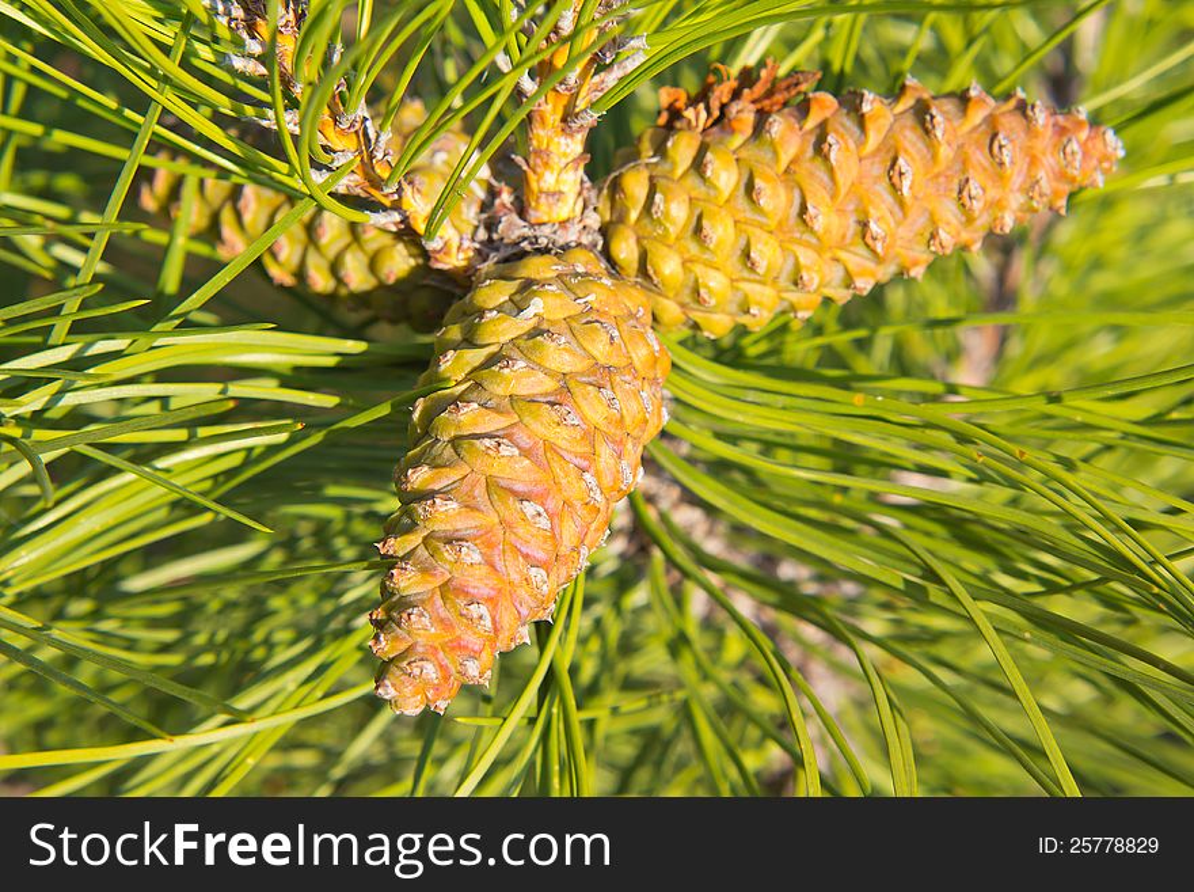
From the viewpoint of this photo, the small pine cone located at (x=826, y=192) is 23 centimeters away.
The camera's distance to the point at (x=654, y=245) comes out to 23 centimeters.
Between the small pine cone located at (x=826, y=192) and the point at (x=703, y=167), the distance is 2 centimeters.
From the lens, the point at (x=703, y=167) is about 23 centimeters away.
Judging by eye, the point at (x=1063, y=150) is 24 centimeters from the camera.
